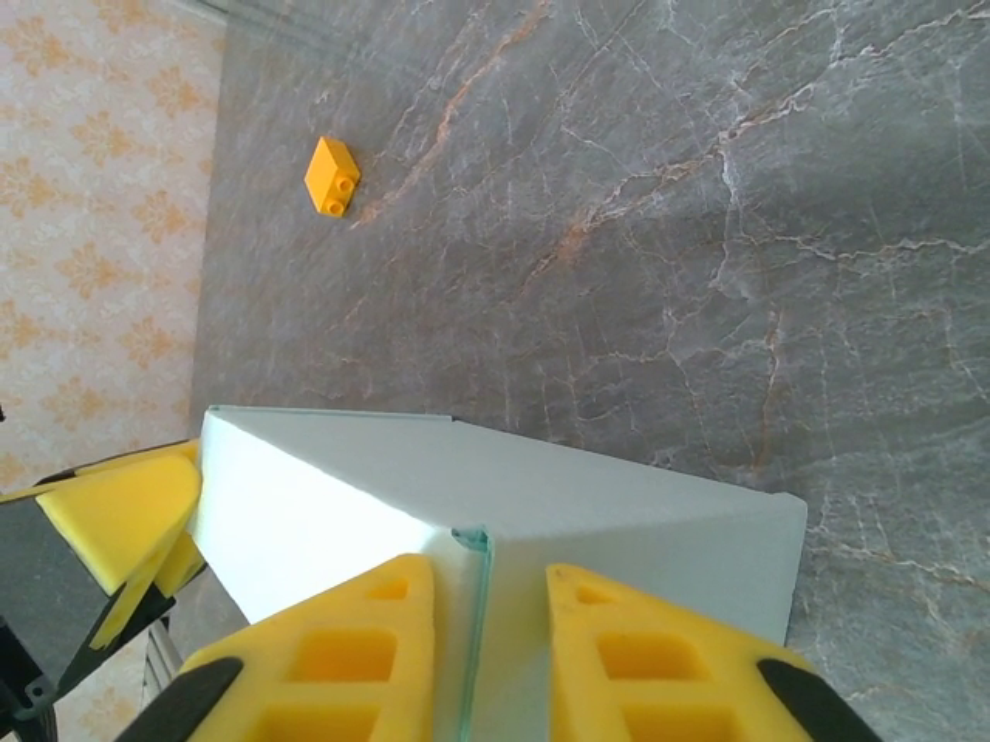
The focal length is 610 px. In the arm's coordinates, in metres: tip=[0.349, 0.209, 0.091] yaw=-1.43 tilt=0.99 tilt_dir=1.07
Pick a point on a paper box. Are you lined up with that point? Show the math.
Paper box: pixel (314, 495)
Going straight down, the gripper lands at: (764, 526)
Gap right in the image ≈ -0.041 m
Gap up in the image ≈ 0.011 m
Image right, in the arm's axes = (cos(yaw), sin(yaw)) = (cos(-1.43), sin(-1.43)) = (0.140, -0.990)
Image up, in the arm's axes = (-sin(yaw), cos(yaw)) = (0.990, 0.140)
Move = gap right · image right + gap up · image up = -0.041 · (0.140, -0.990) + 0.011 · (0.990, 0.140) = (0.005, 0.042) m
New position = tip + move = (0.349, 0.209) + (0.005, 0.042) = (0.354, 0.251) m
Distance to move = √(0.005² + 0.042²) = 0.042 m
Lined up (within 0.02 m)? 0.042 ≥ 0.02, so no
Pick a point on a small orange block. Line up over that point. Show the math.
Small orange block: pixel (331, 178)
Going straight down, the gripper lands at: (764, 526)
Gap right in the image ≈ -0.222 m
Gap up in the image ≈ 0.149 m
Image right, in the arm's axes = (cos(yaw), sin(yaw)) = (cos(-1.43), sin(-1.43)) = (0.140, -0.990)
Image up, in the arm's axes = (-sin(yaw), cos(yaw)) = (0.990, 0.140)
Move = gap right · image right + gap up · image up = -0.222 · (0.140, -0.990) + 0.149 · (0.990, 0.140) = (0.116, 0.241) m
New position = tip + move = (0.349, 0.209) + (0.116, 0.241) = (0.465, 0.450) m
Distance to move = √(0.116² + 0.241²) = 0.267 m
Lined up before moving (within 0.02 m)? 0.267 ≥ 0.02, so no
